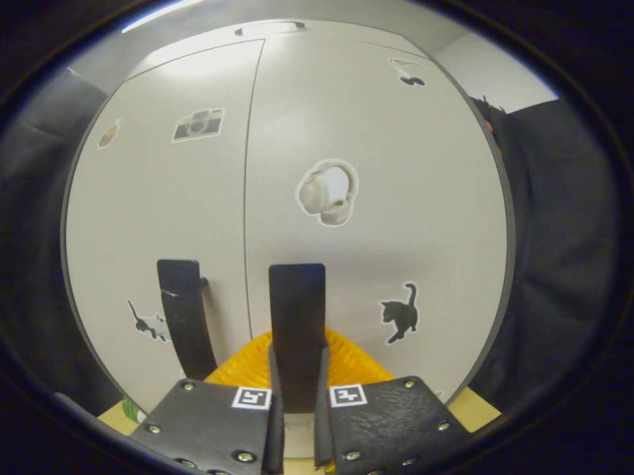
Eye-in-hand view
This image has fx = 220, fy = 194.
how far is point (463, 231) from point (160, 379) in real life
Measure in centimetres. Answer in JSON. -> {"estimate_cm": 35.7}
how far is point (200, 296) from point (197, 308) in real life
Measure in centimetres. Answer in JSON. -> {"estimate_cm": 0.9}
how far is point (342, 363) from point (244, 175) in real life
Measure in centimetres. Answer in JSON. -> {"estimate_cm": 15.4}
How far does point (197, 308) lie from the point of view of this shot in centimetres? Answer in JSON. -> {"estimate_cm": 10.5}
